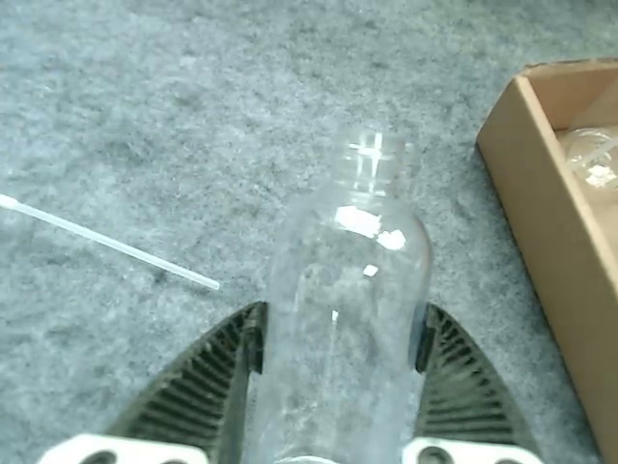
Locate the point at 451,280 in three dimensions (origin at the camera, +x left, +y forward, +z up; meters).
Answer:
(-0.053, 0.177, -0.020)

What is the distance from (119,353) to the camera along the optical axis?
0.154m

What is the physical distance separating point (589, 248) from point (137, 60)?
0.205 metres

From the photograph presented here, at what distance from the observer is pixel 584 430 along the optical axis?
158 millimetres

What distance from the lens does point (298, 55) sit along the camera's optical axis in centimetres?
21.7

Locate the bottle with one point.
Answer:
(348, 261)

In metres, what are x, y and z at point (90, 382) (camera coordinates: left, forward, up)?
(0.079, 0.150, -0.051)

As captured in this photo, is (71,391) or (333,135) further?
(333,135)

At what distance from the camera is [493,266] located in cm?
18.1

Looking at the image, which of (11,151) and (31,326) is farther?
(11,151)

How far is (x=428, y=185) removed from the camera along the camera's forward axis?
19.4 cm

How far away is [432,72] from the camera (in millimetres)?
221

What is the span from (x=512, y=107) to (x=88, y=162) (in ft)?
0.571

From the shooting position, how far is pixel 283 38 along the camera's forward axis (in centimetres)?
22.1

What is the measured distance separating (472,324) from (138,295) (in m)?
0.128

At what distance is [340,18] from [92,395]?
0.206 m

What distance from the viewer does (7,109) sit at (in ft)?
0.622

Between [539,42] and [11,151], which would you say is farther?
[539,42]
